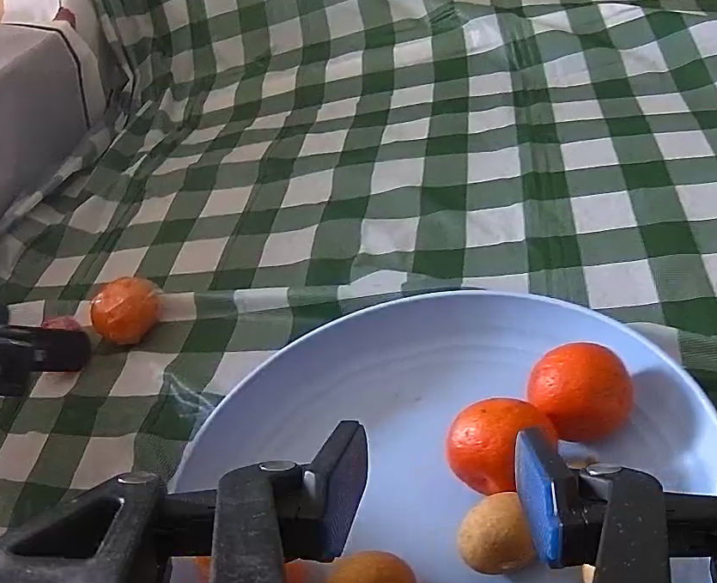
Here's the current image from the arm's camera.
The camera's distance to the checked cloth at (621, 100) is greater than its distance to point (715, 308) by 157 mm.
Seen from the camera, the light blue plate at (415, 349) lies at a depth of 277 mm.
Along the camera's viewing axis, point (386, 166) is 424 mm out.
Point (222, 223) is at a depth of 428 mm.
From the camera's viewpoint, the closer of point (77, 196) and point (229, 353) is point (229, 353).
